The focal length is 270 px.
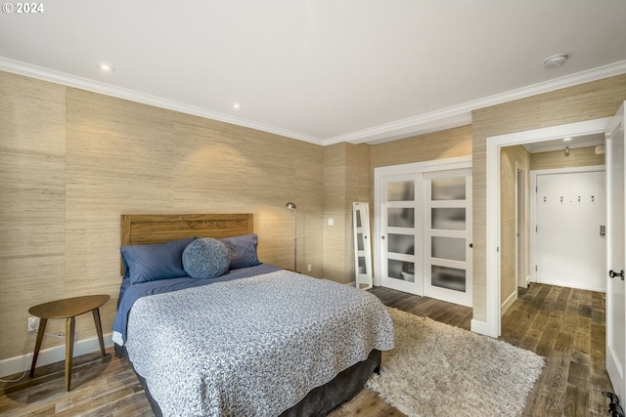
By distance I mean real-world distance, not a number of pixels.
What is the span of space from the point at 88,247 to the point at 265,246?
6.65ft

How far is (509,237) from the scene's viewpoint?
380 centimetres

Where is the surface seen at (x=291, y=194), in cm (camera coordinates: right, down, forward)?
(-34, -22, 434)

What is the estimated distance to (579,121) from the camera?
2.47m

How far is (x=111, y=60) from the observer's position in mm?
2230

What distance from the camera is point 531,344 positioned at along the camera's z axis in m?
2.81

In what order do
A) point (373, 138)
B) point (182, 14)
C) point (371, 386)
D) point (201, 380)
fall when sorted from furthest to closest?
point (373, 138)
point (371, 386)
point (182, 14)
point (201, 380)

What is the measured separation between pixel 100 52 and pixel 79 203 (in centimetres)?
139

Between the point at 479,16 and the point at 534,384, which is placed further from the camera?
the point at 534,384

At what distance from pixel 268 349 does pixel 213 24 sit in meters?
2.08

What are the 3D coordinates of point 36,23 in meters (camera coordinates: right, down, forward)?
(-1.85, -1.24, 1.80)

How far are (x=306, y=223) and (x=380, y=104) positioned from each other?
2.21 metres

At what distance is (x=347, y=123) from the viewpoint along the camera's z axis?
389 cm

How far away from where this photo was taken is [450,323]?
3.30 metres

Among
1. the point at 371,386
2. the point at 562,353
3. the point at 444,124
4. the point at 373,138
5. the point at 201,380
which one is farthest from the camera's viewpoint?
the point at 373,138

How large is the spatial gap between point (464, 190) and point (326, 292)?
2814mm

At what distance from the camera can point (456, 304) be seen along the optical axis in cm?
396

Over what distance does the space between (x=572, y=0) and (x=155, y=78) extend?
316 centimetres

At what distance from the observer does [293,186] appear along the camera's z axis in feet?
14.3

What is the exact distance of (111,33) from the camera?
1.89m

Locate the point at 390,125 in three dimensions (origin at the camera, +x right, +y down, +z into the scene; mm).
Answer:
(1114, -1191, 3861)

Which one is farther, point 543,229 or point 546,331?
point 543,229

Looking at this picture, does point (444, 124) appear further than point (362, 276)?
No
